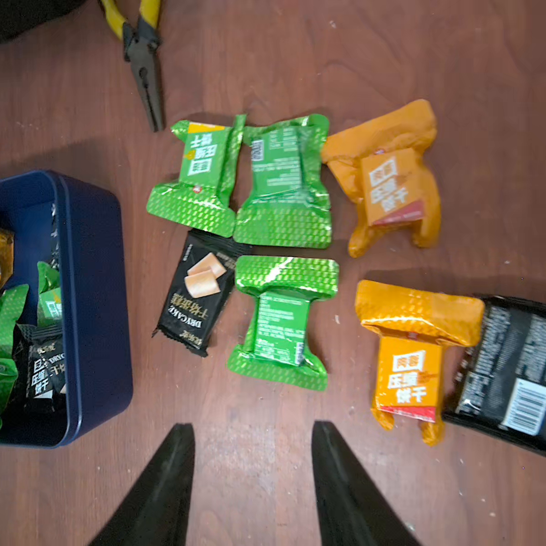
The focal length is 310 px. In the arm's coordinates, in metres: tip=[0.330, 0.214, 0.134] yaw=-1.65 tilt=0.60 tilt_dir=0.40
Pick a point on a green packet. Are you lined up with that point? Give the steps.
Green packet: at (286, 283)
Going straight down, the gripper lands at: (311, 363)
Offset right in the picture ≈ -0.016 m
Offset up in the picture ≈ 0.049 m
Picture right, in the arm's axes = (cos(yaw), sin(yaw)) = (cos(-1.65), sin(-1.65)) = (-0.079, -0.997)
Picture up, in the arm's axes = (-sin(yaw), cos(yaw)) = (0.997, -0.079)
Move = offset right * picture right + offset up * picture up = -0.016 * (-0.079, -0.997) + 0.049 * (0.997, -0.079) = (0.050, 0.012) m
Goal = tip + move = (0.330, 0.214) + (0.050, 0.012) = (0.380, 0.226) m
Length of the move = sqrt(0.050^2 + 0.012^2) = 0.051 m
Lined up (within 0.02 m)? 0.051 >= 0.02, so no
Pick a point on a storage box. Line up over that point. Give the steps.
Storage box: at (13, 203)
Going straight down, the gripper lands at: (311, 363)
Offset right in the picture ≈ -0.278 m
Offset up in the picture ≈ 0.119 m
Picture right, in the arm's axes = (cos(yaw), sin(yaw)) = (cos(-1.65), sin(-1.65)) = (-0.079, -0.997)
Picture up, in the arm's axes = (-sin(yaw), cos(yaw)) = (0.997, -0.079)
Move = offset right * picture right + offset up * picture up = -0.278 * (-0.079, -0.997) + 0.119 * (0.997, -0.079) = (0.141, 0.268) m
Goal = tip + move = (0.330, 0.214) + (0.141, 0.268) = (0.471, 0.482) m
Length of the move = sqrt(0.141^2 + 0.268^2) = 0.303 m
Already lined up (within 0.02 m)? 0.303 >= 0.02, so no
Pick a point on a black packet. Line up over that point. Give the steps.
Black packet: at (513, 374)
Going straight down, the gripper lands at: (311, 363)
Offset right in the picture ≈ 0.108 m
Offset up in the picture ≈ 0.004 m
Picture right, in the arm's axes = (cos(yaw), sin(yaw)) = (cos(-1.65), sin(-1.65)) = (-0.079, -0.997)
Picture up, in the arm's axes = (-sin(yaw), cos(yaw)) = (0.997, -0.079)
Move = offset right * picture right + offset up * picture up = 0.108 * (-0.079, -0.997) + 0.004 * (0.997, -0.079) = (-0.005, -0.108) m
Goal = tip + move = (0.330, 0.214) + (-0.005, -0.108) = (0.325, 0.106) m
Length of the move = sqrt((-0.005)^2 + (-0.108)^2) = 0.108 m
Already lined up (within 0.02 m)? 0.108 >= 0.02, so no
